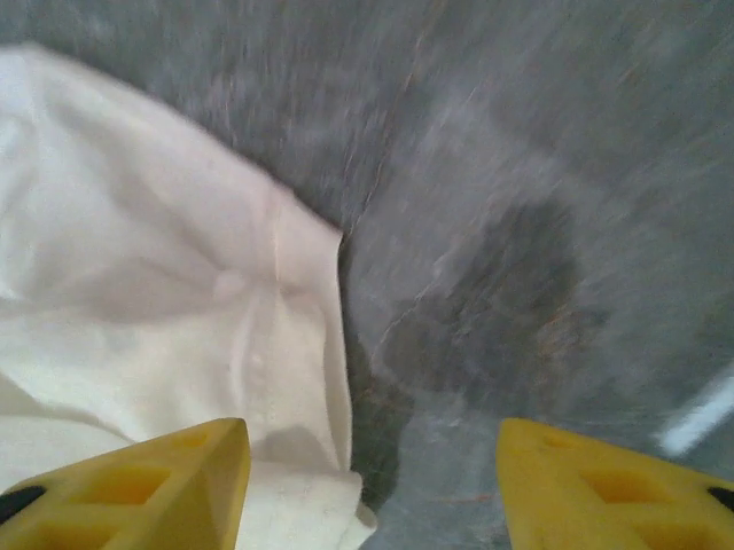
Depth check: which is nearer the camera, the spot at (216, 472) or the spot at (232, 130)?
spot at (216, 472)
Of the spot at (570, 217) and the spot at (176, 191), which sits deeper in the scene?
spot at (176, 191)
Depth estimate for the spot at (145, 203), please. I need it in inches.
6.9
